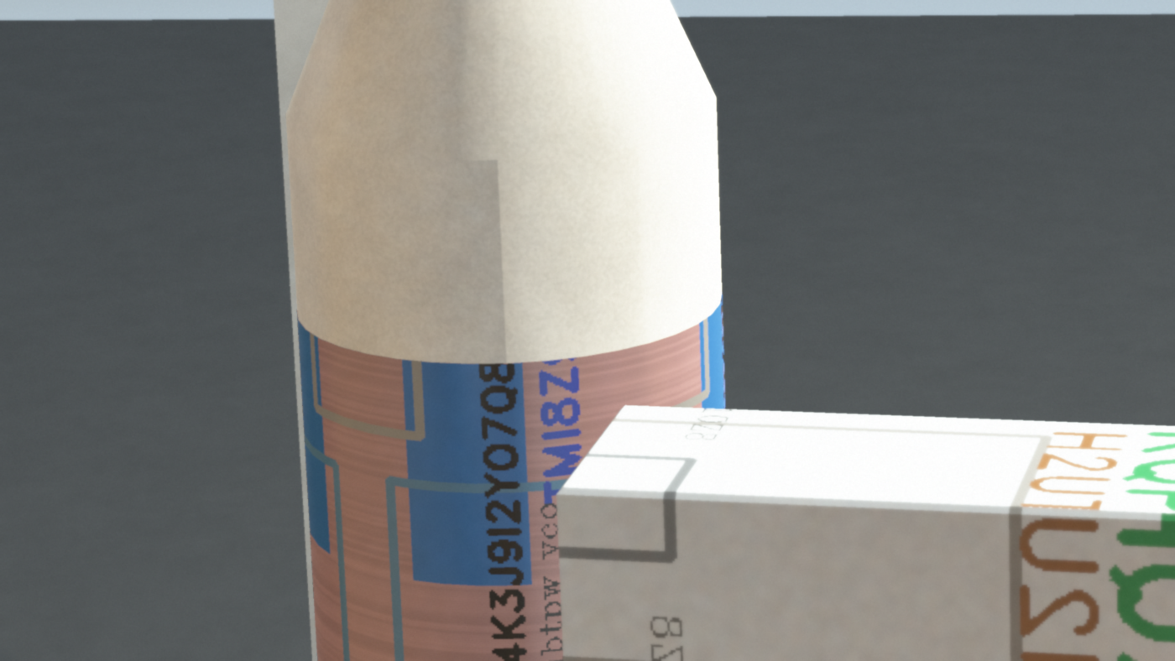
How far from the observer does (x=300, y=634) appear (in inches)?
125.48

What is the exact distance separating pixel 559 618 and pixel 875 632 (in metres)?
0.19

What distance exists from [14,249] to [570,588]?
3724mm

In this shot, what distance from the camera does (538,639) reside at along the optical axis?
2.467 feet

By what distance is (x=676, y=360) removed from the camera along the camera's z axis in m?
0.75

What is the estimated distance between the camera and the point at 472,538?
2.451 ft

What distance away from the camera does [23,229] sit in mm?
4327

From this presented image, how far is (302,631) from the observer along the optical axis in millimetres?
3194

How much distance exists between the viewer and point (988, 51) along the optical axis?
4.92m

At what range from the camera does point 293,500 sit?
3.48 m

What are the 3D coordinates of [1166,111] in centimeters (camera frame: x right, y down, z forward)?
(61.9, -23.5, 462.0)

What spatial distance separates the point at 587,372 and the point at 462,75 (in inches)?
2.20

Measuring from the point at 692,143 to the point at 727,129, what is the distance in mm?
3874

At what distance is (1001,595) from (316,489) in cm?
23.3

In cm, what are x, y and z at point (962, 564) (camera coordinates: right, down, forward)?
(4.9, 3.0, 56.0)

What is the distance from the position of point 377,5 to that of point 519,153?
3.7 centimetres

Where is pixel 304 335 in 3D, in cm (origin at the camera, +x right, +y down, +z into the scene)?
(-5.0, 0.1, 76.3)

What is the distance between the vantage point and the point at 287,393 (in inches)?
148.10
